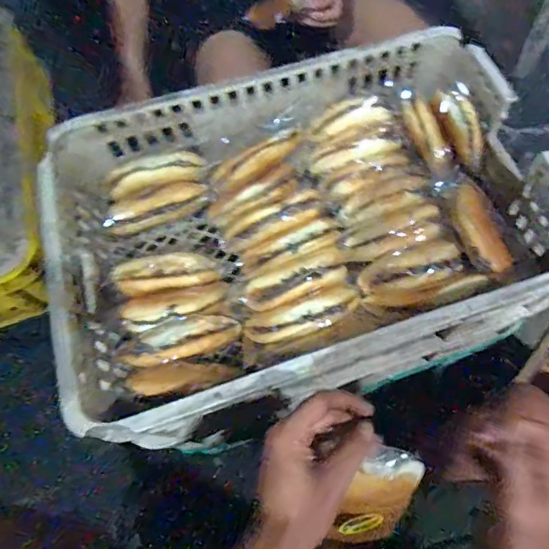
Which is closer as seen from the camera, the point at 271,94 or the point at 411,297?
the point at 411,297

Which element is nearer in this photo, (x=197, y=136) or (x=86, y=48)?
(x=197, y=136)

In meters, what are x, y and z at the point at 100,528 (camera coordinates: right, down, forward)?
(-0.271, 0.410, 0.797)

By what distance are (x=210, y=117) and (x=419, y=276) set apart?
1.206 feet

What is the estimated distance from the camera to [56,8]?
2.963ft

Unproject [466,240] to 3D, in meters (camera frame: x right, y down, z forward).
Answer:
(0.258, -0.045, 0.573)

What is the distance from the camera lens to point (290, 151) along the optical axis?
68.8 centimetres

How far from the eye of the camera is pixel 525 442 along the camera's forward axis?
34.8 cm

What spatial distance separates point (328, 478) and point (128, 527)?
604 millimetres

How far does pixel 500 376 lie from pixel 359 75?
1.697ft

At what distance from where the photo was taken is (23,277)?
28.92 inches

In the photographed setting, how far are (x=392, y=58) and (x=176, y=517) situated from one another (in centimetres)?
82.2

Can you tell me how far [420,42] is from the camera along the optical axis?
0.640 meters

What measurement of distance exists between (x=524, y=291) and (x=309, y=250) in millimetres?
265

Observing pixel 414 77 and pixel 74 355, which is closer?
pixel 74 355

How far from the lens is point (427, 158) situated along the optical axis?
637 millimetres

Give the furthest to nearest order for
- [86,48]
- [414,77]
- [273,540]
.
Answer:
[86,48]
[414,77]
[273,540]

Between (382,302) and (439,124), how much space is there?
286mm

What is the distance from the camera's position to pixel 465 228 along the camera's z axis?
0.574 meters

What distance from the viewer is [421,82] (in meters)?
0.684

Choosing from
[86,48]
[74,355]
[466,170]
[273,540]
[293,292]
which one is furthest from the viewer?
[86,48]

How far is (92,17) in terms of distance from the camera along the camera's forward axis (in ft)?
3.115

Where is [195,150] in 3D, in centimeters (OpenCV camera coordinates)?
(-11.1, -18.5, 70.2)
